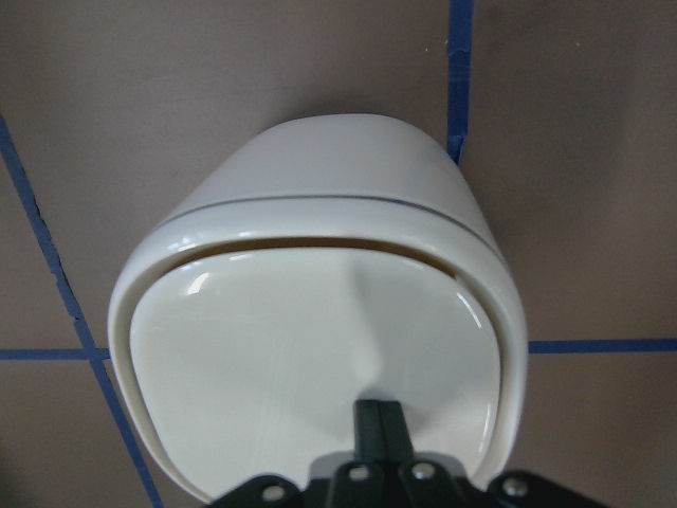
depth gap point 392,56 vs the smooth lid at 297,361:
3.3 inches.
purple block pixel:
No purple block visible.
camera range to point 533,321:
11.5 inches.
